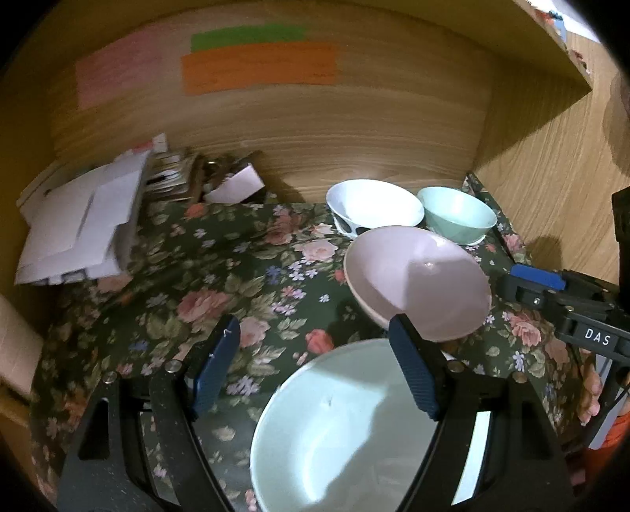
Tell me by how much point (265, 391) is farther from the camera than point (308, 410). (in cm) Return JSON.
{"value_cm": 2.7}

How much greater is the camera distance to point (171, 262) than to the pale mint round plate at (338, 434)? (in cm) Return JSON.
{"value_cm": 9.4}

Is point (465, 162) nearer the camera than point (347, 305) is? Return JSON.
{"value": false}

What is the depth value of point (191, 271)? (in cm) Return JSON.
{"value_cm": 27.6}

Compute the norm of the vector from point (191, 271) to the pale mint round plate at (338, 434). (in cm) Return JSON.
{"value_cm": 24.5}

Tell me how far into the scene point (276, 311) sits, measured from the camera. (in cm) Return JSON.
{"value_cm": 24.6}

